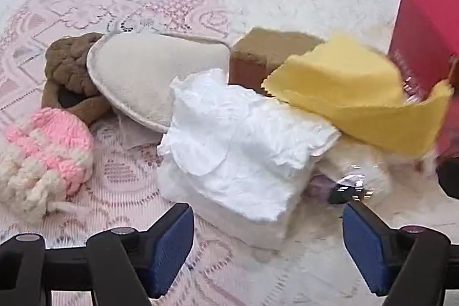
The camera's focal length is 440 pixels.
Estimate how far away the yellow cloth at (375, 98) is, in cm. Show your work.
Actual size: about 11.6 cm
Edges: (285, 59), (440, 127)
Apparent size = sqrt((440 - 285)^2 + (127 - 59)^2) = 169 px
Distance = focal length * actual size / apparent size = 440 * 11.6 / 169 = 30.2 cm
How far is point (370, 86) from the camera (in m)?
0.29
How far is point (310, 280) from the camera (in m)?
0.27
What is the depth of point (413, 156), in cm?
29.2
